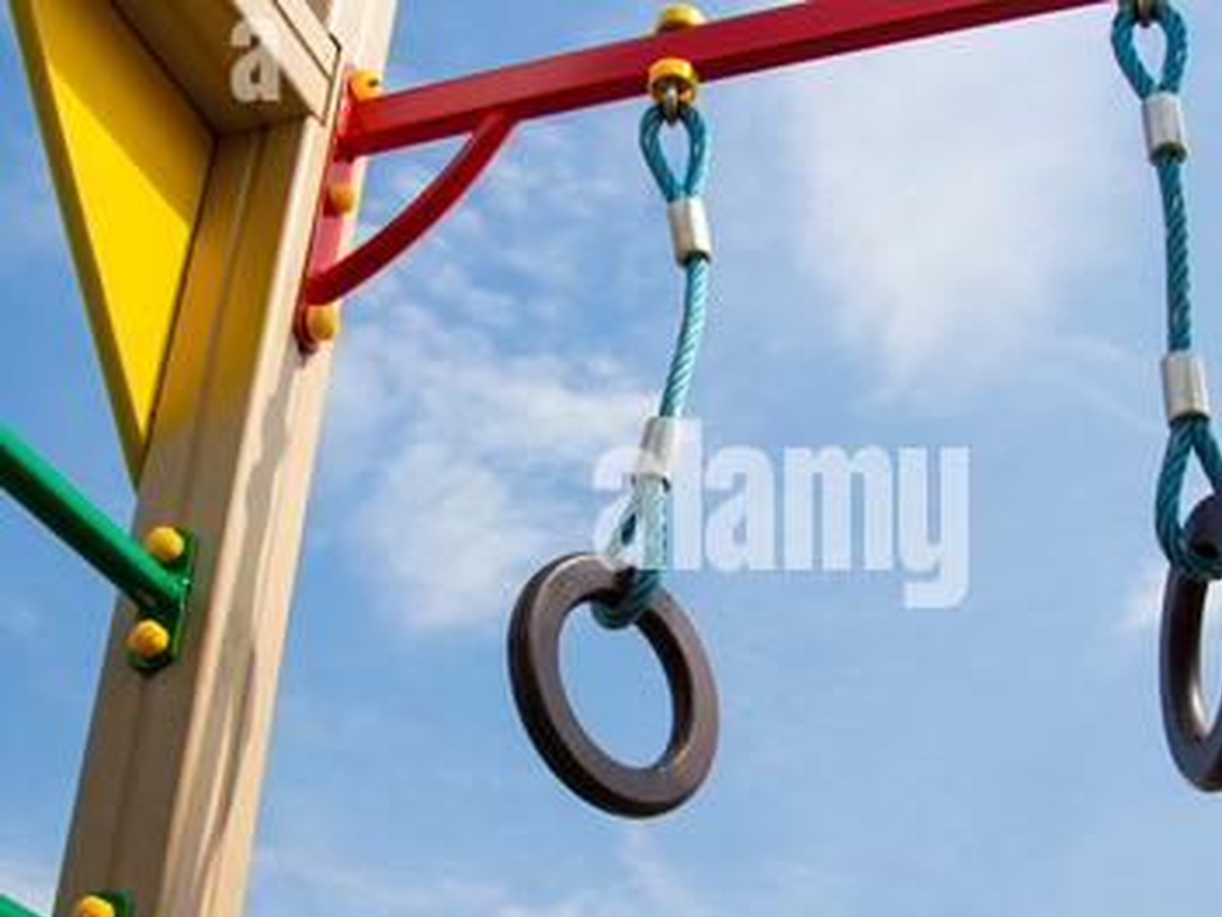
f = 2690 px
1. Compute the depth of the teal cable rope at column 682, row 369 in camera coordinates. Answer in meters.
1.71m
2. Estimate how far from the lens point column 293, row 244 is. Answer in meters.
1.88m
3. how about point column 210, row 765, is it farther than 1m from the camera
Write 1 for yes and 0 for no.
1
